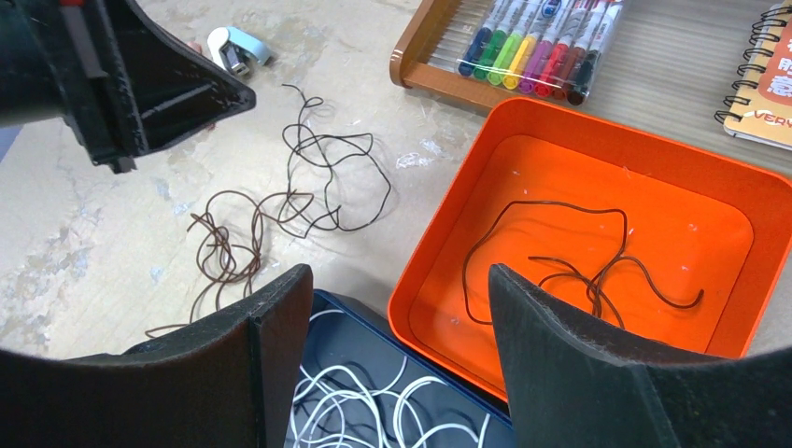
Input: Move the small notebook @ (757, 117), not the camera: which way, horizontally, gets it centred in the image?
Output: left
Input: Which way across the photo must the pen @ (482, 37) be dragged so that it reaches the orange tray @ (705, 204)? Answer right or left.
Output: right
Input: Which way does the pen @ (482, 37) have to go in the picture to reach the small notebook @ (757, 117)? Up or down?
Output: down
